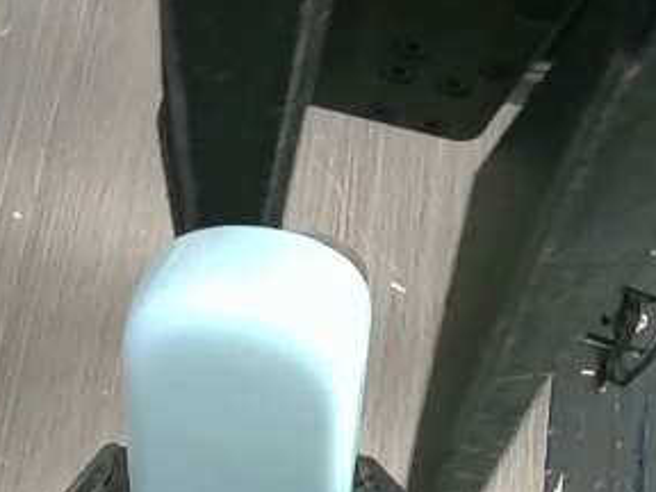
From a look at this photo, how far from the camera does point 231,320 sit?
0.096m

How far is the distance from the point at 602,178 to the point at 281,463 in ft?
0.176

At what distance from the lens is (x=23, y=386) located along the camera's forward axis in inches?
14.98

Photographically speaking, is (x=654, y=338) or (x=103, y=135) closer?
(x=103, y=135)

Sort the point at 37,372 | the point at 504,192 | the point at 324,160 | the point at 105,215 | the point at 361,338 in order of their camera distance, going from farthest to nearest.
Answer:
the point at 324,160 → the point at 105,215 → the point at 37,372 → the point at 504,192 → the point at 361,338

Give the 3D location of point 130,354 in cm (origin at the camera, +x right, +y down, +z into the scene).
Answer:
(-2.2, 1.2, 9.9)

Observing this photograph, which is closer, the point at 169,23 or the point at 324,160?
the point at 169,23

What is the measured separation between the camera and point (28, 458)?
370 mm

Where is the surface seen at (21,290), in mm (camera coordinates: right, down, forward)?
(-138, 20, 396)

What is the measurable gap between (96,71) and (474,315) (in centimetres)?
35.7

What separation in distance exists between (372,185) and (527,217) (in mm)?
367

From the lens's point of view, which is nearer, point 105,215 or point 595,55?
point 595,55

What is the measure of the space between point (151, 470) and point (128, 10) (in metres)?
0.403

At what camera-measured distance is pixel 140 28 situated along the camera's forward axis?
0.469 m

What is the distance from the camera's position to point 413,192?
1.639 ft

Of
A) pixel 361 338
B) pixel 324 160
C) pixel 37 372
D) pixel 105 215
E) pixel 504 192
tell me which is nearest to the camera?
pixel 361 338

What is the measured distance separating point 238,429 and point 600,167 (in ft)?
0.181

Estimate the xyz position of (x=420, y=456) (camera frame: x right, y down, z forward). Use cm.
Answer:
(1.5, 3.4, 14.5)

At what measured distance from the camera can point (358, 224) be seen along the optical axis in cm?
47.9

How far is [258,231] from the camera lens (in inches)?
4.22

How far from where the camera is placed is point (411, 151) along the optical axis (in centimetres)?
50.8

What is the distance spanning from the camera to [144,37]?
18.45 inches

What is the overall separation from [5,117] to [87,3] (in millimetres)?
79
